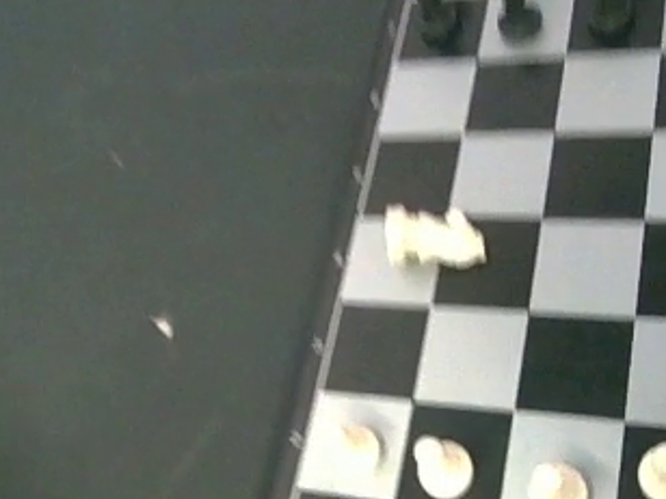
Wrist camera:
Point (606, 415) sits 23.2 cm from the camera.
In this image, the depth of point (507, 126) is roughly 28.9 cm.
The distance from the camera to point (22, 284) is 36.4 cm.
